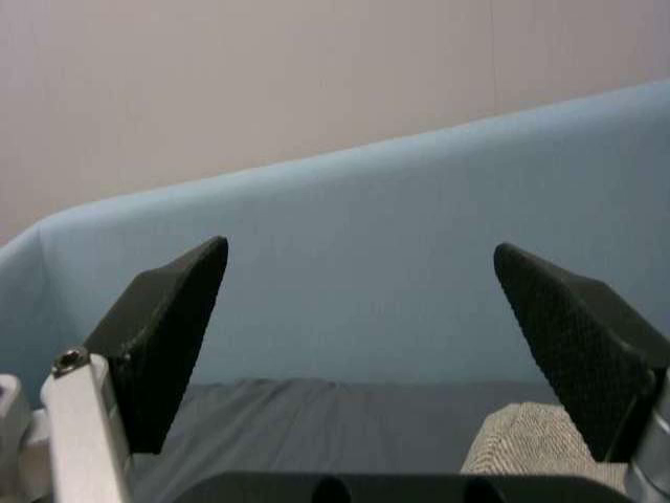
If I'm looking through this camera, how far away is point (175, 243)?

Depth: 0.480 m.

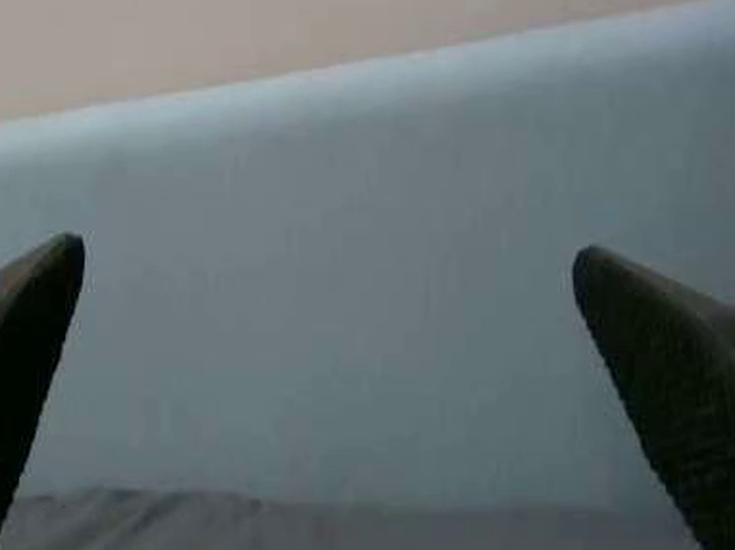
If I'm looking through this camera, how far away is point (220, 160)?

Depth: 0.426 m.

